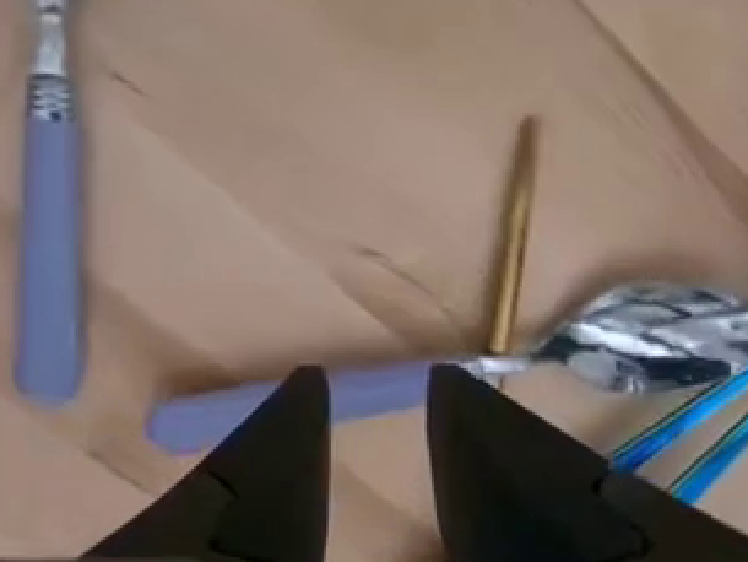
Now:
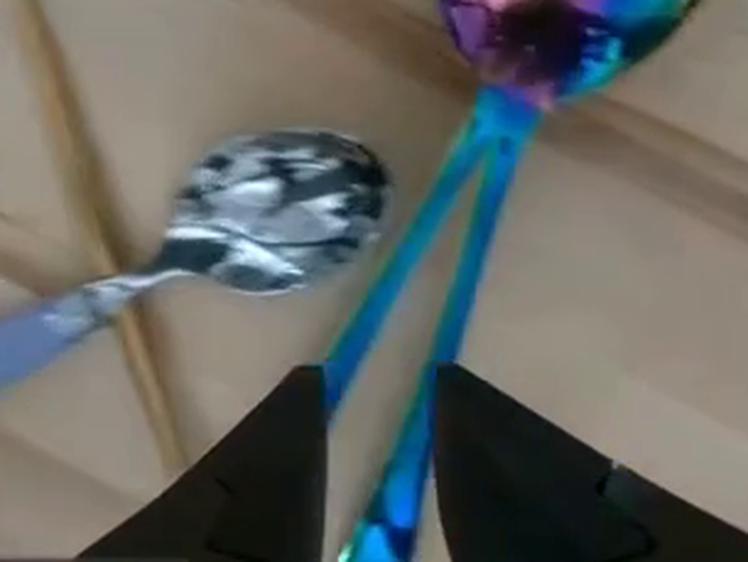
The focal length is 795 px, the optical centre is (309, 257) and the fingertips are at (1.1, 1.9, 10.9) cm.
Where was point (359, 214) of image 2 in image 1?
[711, 354]
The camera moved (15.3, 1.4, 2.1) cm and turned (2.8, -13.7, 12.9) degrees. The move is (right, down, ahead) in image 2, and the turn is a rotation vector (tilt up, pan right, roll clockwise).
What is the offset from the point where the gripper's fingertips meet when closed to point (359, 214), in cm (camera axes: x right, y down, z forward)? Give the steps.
Same point in image 1: (711, 354)
Lens distortion: small
Corrected for the turn = (711, 354) rotated by (-2.8, 13.7, -12.9) degrees = (1010, 281)
Shift in x = 1010 - 359 = 651 px
Pixels from centre = 1010 - 309 = 701 px
Depth = (focal length × move right - pixels from centre × move ahead) / shift = (795 × 15.3 - 701 × 2.1) / 651 = (12163.5 - 1472.1) / 651 = 10691.4 / 651 = 16.4 cm
Right of the camera = (x - centre x) × depth / focal length = (359 - 309) × 16.4 / 795 = 1.0 cm
Down from the camera = (y - centre y) × depth / focal length = (214 - 257) × 16.4 / 795 = -0.9 cm
Offset = (right, down, depth) - fingertips = (1.0, -0.9, 16.4) - (1.1, 1.9, 10.9) = (-0.1, -2.8, 5.5) cm
Between the fingers? no
